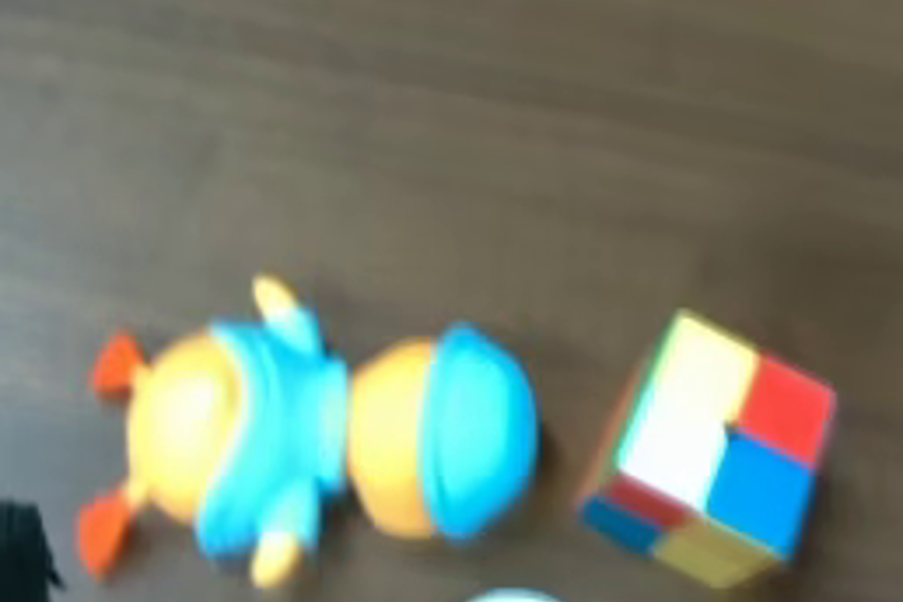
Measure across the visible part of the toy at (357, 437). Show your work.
Actual size: about 10.2 cm
Endpoints: (126, 423), (532, 449)
Size in pixels = sqrt((532 - 126)^2 + (449 - 423)^2) = 407 px
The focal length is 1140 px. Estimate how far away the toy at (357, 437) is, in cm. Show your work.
Distance = focal length * actual size / size in pixels = 1140 * 10.2 / 407 = 28.6 cm
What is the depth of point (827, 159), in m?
0.424
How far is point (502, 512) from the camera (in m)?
0.328
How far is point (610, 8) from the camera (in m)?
0.437
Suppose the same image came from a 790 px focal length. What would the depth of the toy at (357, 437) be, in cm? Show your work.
Distance = focal length * actual size / size in pixels = 790 * 10.2 / 407 = 19.8 cm
